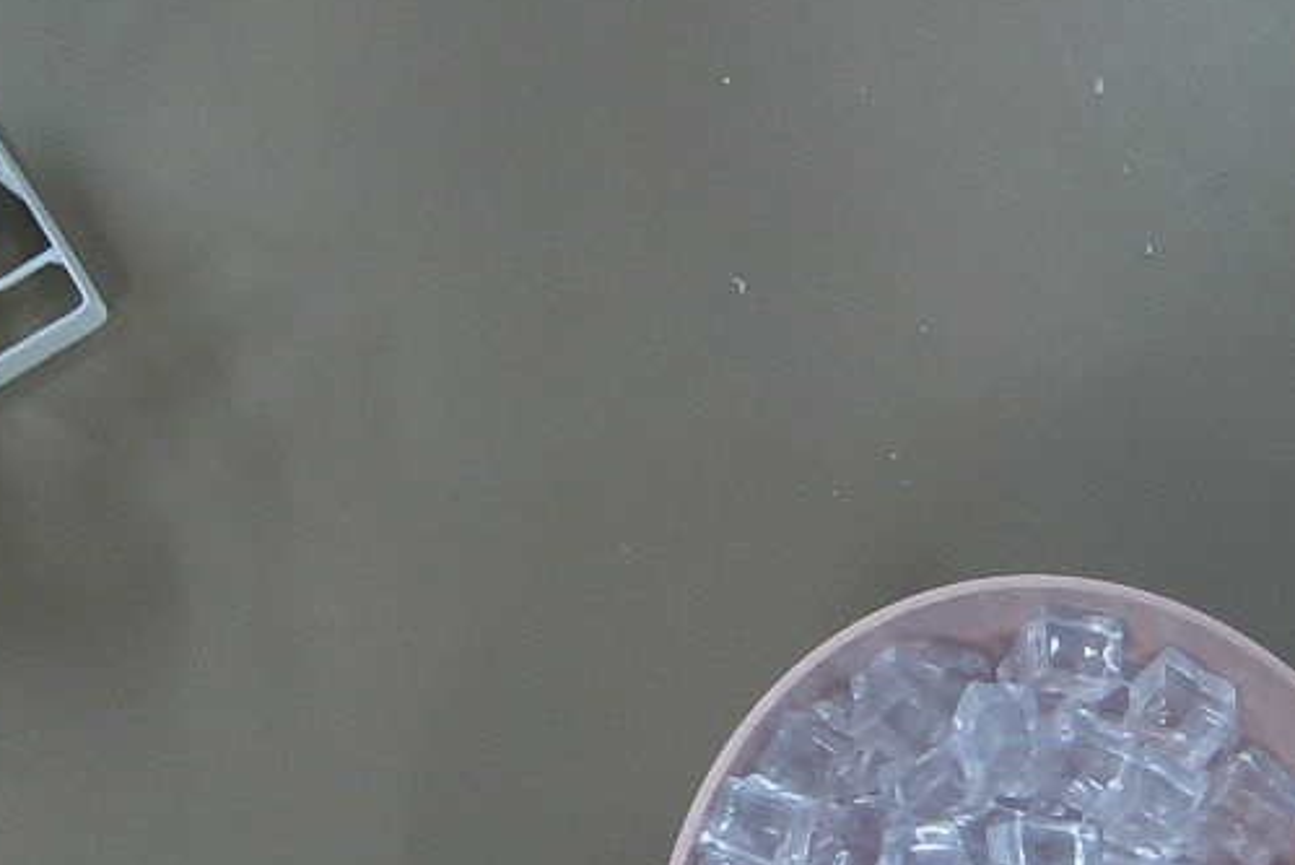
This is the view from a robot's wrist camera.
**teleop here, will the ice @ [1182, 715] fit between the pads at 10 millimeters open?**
no

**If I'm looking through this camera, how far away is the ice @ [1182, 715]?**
It's about 33.0 centimeters away.

